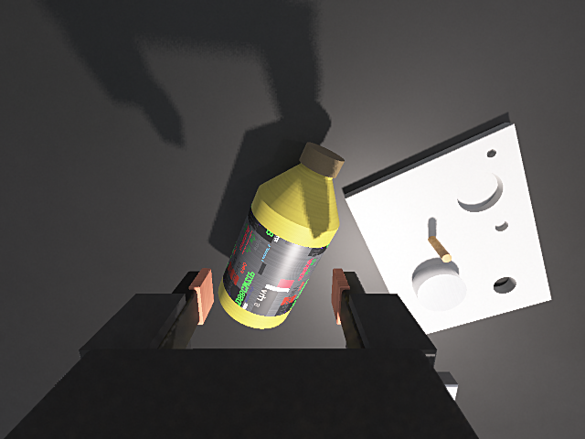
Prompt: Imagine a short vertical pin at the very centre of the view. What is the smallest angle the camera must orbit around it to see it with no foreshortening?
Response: 65 degrees

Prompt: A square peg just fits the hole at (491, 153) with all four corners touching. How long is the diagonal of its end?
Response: 0.7 centimetres

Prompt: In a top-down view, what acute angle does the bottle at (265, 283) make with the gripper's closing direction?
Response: 67 degrees

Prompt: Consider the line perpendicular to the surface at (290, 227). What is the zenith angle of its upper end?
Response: 4 degrees

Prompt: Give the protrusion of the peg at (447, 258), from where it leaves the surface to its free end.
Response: 3.1 centimetres

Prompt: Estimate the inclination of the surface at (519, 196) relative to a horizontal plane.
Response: 0 degrees

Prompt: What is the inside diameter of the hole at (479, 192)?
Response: 3.4 centimetres

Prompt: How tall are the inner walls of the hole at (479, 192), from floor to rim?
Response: 0.8 centimetres

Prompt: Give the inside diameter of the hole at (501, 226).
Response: 1.0 centimetres

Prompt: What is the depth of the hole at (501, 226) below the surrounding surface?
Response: 0.5 centimetres

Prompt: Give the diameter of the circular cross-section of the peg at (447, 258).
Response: 0.7 centimetres

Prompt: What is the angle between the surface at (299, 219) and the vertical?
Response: 55 degrees

